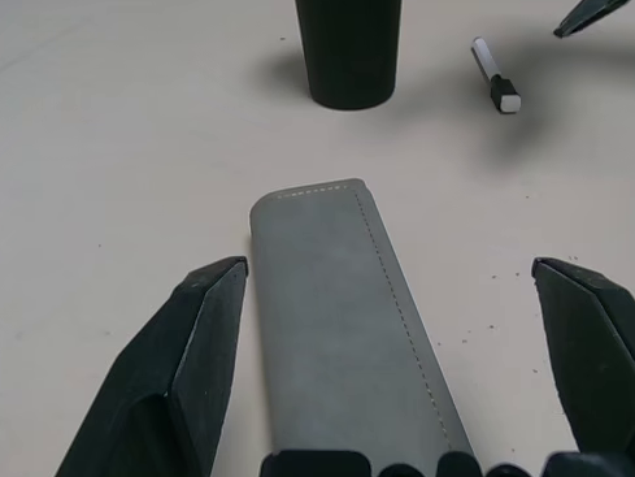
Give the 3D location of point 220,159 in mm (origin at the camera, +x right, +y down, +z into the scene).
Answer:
(-58, -48, 312)

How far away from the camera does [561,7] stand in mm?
455

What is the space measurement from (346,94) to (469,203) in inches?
4.80

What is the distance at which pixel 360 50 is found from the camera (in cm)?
31.3

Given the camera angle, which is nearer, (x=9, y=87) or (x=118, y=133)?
(x=118, y=133)

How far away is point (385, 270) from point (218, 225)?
0.105 metres

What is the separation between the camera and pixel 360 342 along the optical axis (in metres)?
0.172

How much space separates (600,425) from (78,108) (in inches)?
15.30

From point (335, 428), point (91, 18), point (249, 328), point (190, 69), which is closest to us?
point (335, 428)

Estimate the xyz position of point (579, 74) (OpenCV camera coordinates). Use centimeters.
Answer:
(19.0, -11.9, 35.6)

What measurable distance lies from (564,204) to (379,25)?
6.00 inches

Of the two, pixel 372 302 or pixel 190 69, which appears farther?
pixel 190 69

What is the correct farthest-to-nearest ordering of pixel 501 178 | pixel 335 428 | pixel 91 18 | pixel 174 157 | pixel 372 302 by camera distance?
1. pixel 91 18
2. pixel 174 157
3. pixel 501 178
4. pixel 372 302
5. pixel 335 428

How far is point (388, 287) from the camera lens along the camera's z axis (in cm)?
18.9

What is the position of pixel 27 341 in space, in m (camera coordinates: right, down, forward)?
(-0.121, 0.043, 0.221)

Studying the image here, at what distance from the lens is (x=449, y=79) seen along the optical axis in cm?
36.6

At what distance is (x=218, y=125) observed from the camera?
343 millimetres

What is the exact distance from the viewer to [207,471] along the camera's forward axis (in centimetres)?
9.1

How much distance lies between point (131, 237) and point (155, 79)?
18.8cm

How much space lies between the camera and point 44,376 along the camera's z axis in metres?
0.206

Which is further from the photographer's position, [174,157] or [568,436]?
[174,157]

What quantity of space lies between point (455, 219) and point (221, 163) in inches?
5.61

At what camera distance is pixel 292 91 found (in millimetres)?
372
